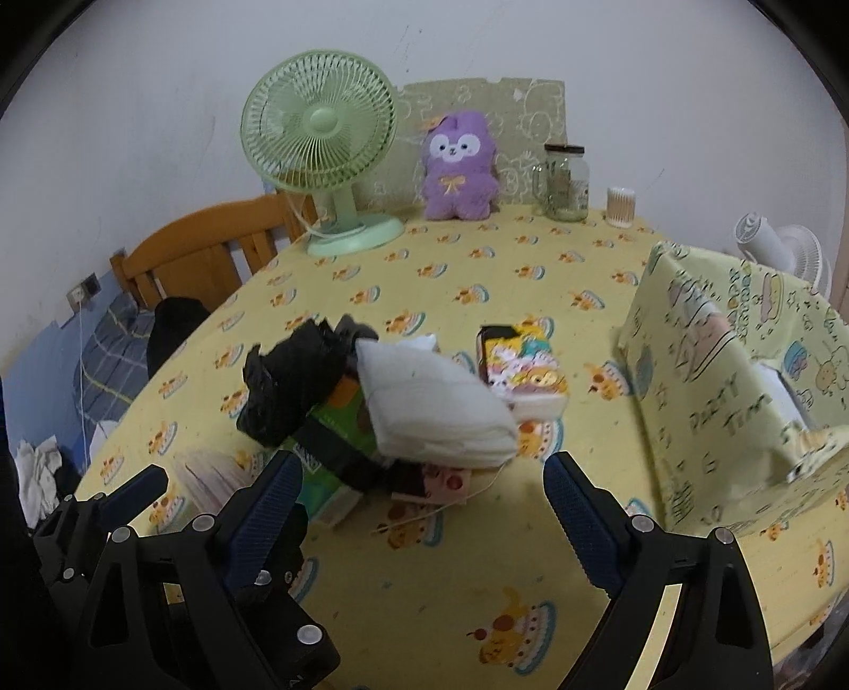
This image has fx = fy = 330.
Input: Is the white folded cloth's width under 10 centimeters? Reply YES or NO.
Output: YES.
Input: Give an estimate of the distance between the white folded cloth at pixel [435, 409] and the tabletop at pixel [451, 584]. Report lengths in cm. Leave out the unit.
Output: 8.5
